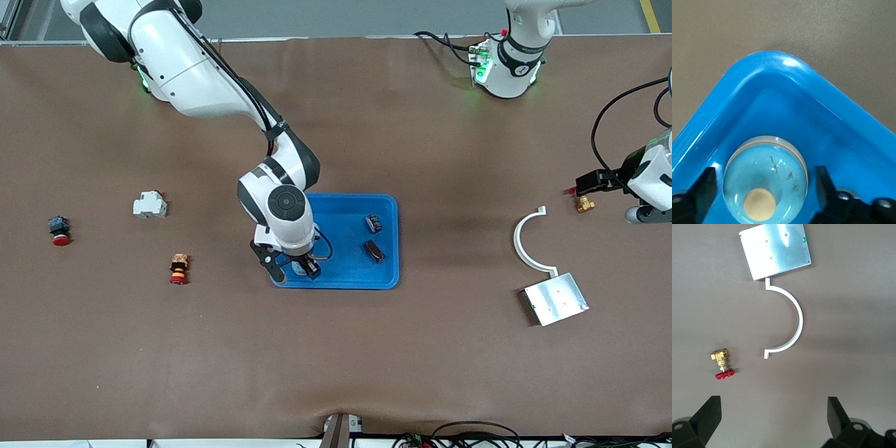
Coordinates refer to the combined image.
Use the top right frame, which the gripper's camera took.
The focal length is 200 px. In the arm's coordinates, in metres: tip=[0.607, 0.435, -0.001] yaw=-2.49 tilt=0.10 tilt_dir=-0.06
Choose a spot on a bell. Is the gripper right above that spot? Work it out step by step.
Bell: at (766, 178)
Spot straight below the gripper: (765, 172)
Gap right in the picture ≈ 0.006 m
Gap up in the picture ≈ 0.011 m (measured in the arm's xy plane; from this camera angle, the point appears below the landing spot)
Picture right, in the arm's axes = (cos(yaw), sin(yaw)) = (cos(-2.49), sin(-2.49)) = (-0.795, -0.606)
Picture up, in the arm's axes = (-sin(yaw), cos(yaw)) = (0.606, -0.795)
Move = gap right · picture right + gap up · picture up = 0.006 · (-0.795, -0.606) + 0.011 · (0.606, -0.795) = (0.002, -0.012) m
Target = tip + move = (0.607, 0.435) + (0.002, -0.012) = (0.609, 0.423) m
Distance to move = √(0.002² + (-0.012)²) = 0.012 m
Lined up (within 0.02 m)? 0.012 < 0.02, so yes
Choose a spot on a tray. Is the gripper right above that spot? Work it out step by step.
Tray: at (783, 74)
Spot straight below the gripper: (765, 172)
Gap right in the picture ≈ 0.017 m
Gap up in the picture ≈ 0.076 m
Picture right, in the arm's axes = (cos(yaw), sin(yaw)) = (cos(-2.49), sin(-2.49)) = (-0.795, -0.606)
Picture up, in the arm's axes = (-sin(yaw), cos(yaw)) = (0.606, -0.795)
Move = gap right · picture right + gap up · picture up = 0.017 · (-0.795, -0.606) + 0.076 · (0.606, -0.795) = (0.033, -0.071) m
Target = tip + move = (0.607, 0.435) + (0.033, -0.071) = (0.640, 0.364) m
Distance to move = √(0.033² + (-0.071)²) = 0.078 m
Lined up (within 0.02 m)? 0.078 ≥ 0.02, so no
